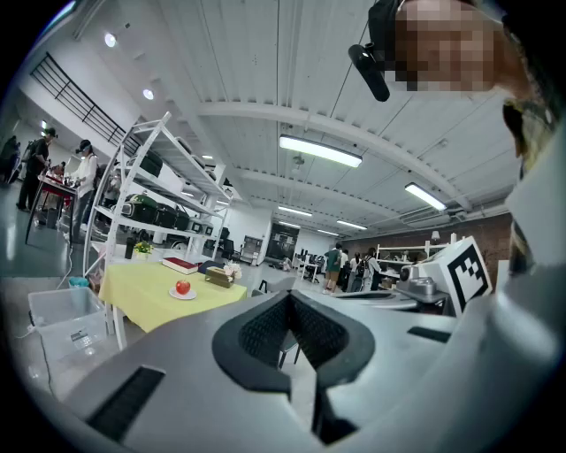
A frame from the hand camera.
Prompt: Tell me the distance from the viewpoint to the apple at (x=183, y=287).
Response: 563 mm

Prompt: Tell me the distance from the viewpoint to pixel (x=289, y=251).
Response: 5272 mm

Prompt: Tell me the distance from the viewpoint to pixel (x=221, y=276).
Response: 900 mm

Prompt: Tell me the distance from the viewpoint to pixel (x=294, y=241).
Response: 5297 mm

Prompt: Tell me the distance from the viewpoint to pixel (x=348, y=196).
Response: 3325 mm

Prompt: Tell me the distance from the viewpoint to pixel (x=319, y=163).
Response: 2471 mm

